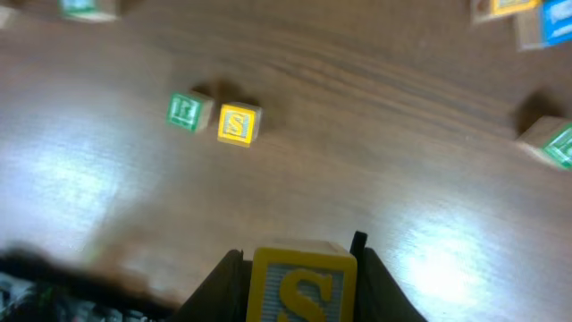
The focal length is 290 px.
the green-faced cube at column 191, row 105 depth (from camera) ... 26.3 centimetres
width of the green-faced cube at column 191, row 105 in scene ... 3.8 centimetres
